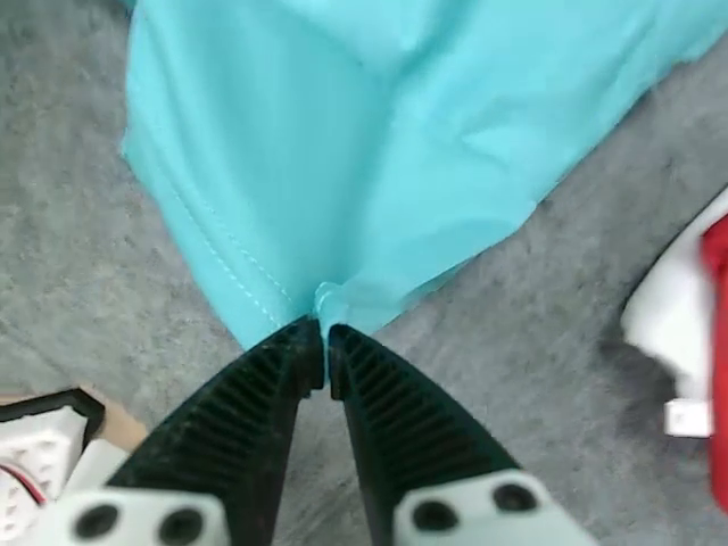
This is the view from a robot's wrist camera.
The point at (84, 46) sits 17cm from the camera.
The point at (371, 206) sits 18cm from the camera.
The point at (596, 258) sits 21cm from the camera.
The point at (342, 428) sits 22cm from the camera.
